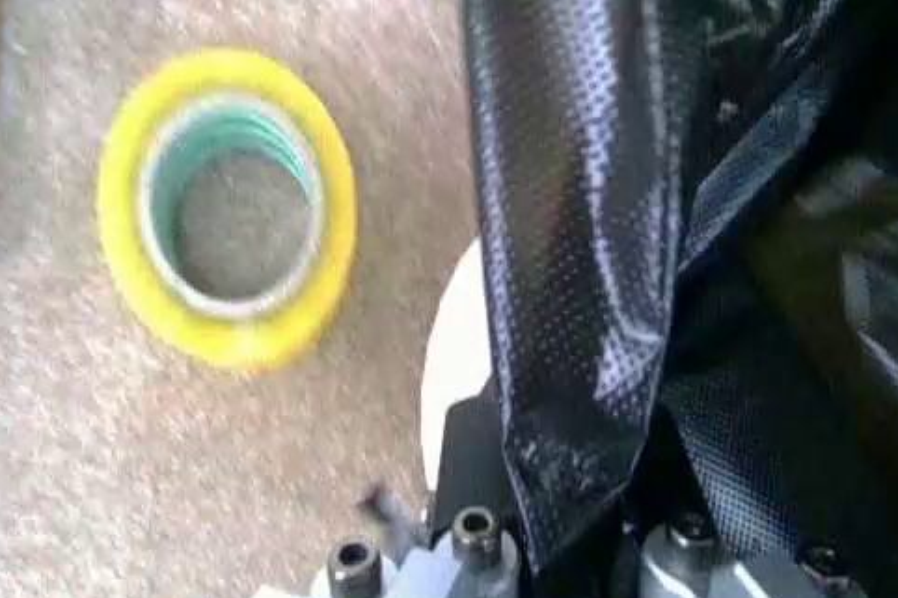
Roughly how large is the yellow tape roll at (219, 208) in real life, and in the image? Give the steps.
Real size ≈ 12.6 cm
Edges: (97, 208), (354, 208)
Apparent size = 354 - 97 = 257 px
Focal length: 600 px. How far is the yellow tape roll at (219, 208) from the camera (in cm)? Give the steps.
Distance from the camera = focal length · real size / apparent size = 600 · 12.6 / 257 = 29.4 cm
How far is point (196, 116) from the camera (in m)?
0.314
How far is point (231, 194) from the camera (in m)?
0.347
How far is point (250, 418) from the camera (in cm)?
34.3
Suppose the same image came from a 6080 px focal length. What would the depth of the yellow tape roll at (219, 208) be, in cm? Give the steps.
Distance from the camera = focal length · real size / apparent size = 6080 · 12.6 / 257 = 298.1 cm
